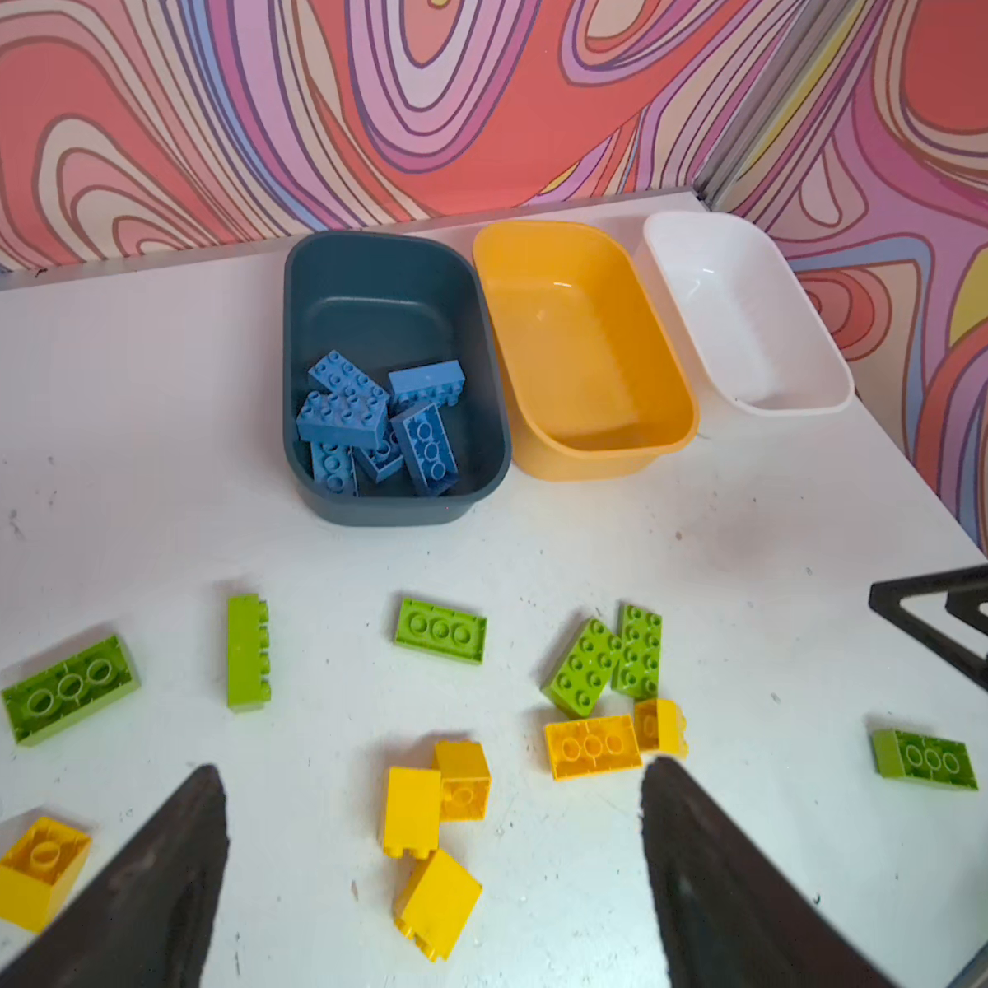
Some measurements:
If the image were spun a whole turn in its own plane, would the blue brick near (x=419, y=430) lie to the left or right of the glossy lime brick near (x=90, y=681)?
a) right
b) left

a

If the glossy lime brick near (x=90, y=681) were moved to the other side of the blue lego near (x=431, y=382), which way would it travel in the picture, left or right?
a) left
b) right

b

